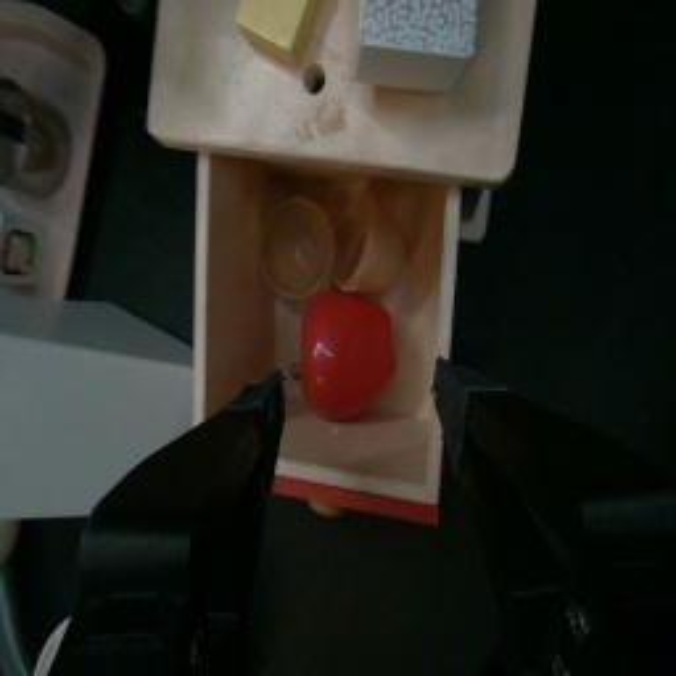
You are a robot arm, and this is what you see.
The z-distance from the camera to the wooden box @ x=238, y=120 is 17.2 cm.
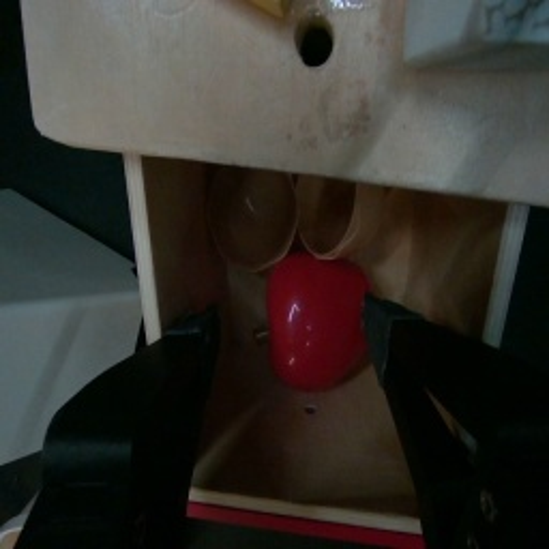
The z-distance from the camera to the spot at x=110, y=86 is 8.0 cm.
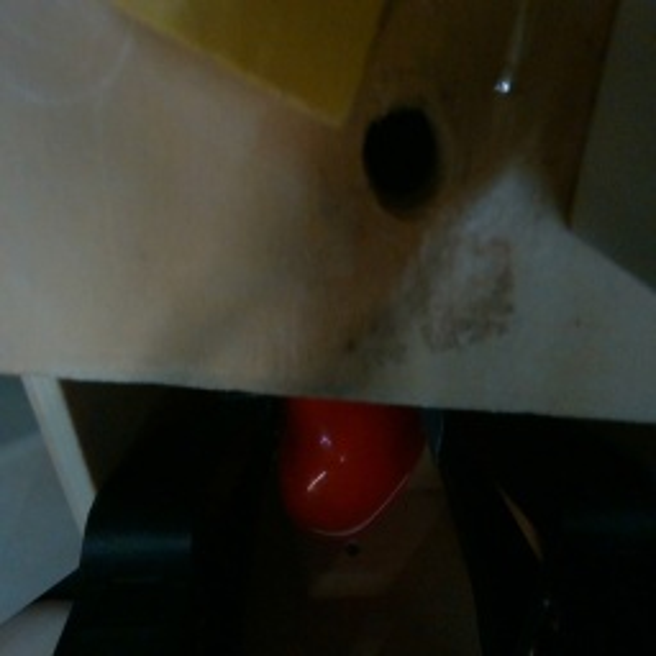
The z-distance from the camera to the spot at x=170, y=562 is 7.0 cm.
